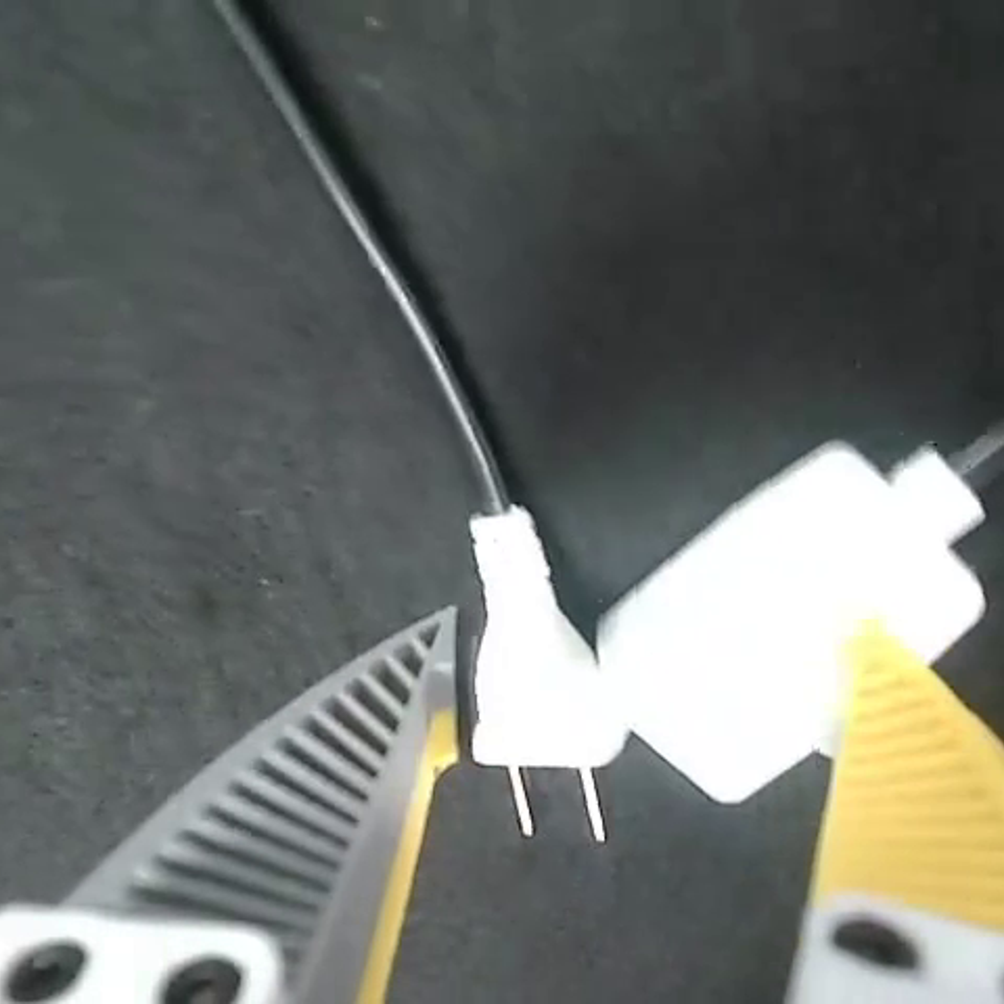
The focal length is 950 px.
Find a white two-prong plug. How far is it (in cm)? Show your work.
Pixel: (546, 710)
Edges: (475, 673), (603, 673)
Span in the image = 603 - 475 = 128 px
Actual span: about 2.0 cm
Depth = focal length * actual span / span in the image = 950 * 2.0 / 128 = 14.8 cm
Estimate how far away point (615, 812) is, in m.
0.165
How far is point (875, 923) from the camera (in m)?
0.077
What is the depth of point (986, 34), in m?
0.121
